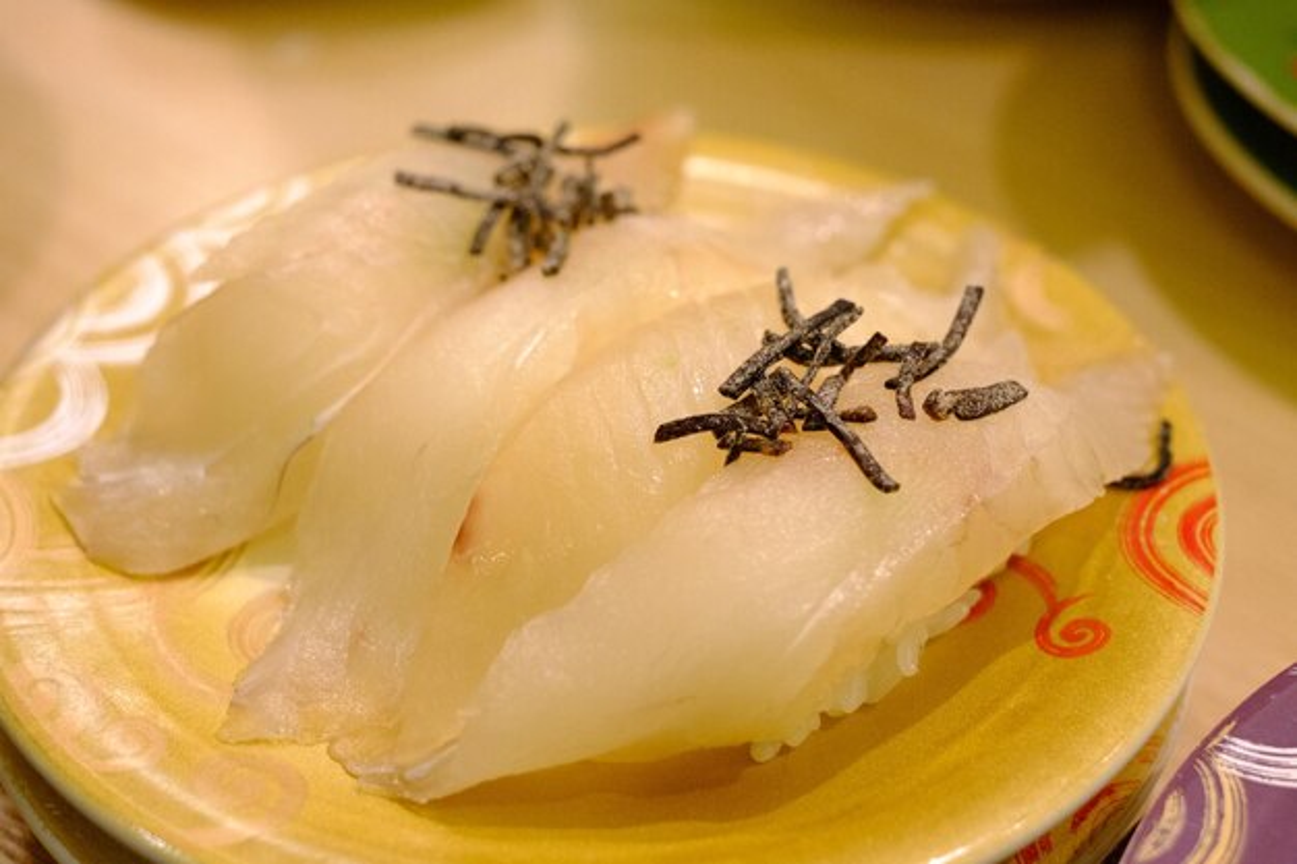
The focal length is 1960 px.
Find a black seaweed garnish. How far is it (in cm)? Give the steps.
Position in the image: (819, 405)
Edges: (657, 429), (1018, 384)
Span in pixels = √((1018 − 657)² + (429 − 384)²) = 364 px
Actual span ≈ 3.8 cm
Depth = focal length × actual span / span in pixels = 1960 × 3.8 / 364 = 20.5 cm
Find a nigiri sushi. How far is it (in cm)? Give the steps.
Position in the image: (726, 560)
Edges: (340, 746), (1155, 380)
Span in pixels = √((1155 − 340)² + (746 − 380)²) = 893 px
Actual span ≈ 9.1 cm
Depth = focal length × actual span / span in pixels = 1960 × 9.1 / 893 = 20.0 cm
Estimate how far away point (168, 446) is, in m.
0.236
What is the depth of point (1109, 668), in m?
0.206
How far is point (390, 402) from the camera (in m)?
0.223
